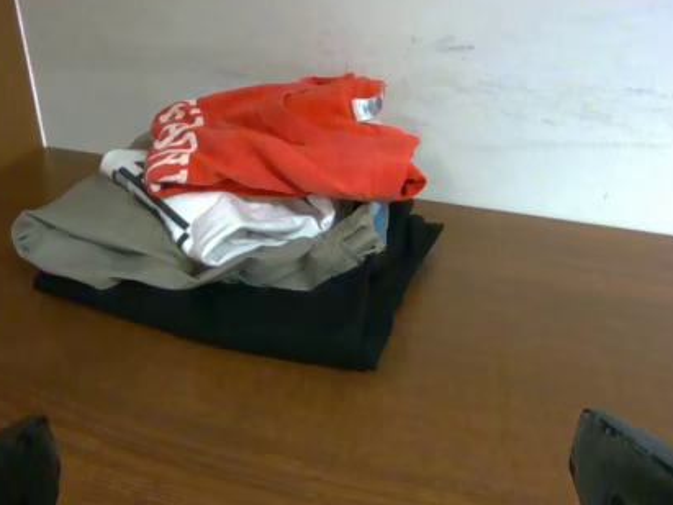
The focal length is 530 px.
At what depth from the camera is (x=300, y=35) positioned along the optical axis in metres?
0.586

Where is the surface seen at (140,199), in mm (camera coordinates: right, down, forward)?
(-158, -43, 422)

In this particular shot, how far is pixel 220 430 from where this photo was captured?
0.312m

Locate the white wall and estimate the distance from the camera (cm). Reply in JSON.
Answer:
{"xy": [580, 71], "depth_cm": 53.5}

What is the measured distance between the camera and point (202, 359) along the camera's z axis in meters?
0.364

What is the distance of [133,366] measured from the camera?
1.159 ft

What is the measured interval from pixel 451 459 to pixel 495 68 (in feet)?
1.338

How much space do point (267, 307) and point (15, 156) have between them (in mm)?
519

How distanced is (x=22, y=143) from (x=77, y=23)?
0.584 feet

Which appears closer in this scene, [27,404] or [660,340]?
[27,404]

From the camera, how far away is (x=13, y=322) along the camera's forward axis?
38.6 cm

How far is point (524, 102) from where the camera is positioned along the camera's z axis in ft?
1.839

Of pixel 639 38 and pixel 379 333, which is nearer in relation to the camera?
pixel 379 333

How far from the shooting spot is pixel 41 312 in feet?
1.311

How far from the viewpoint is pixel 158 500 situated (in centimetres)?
26.9

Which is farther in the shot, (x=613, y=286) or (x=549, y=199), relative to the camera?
(x=549, y=199)

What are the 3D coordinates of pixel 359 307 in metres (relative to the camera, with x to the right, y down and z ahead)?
(0.015, 0.037, 0.355)

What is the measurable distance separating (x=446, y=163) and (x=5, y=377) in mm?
473
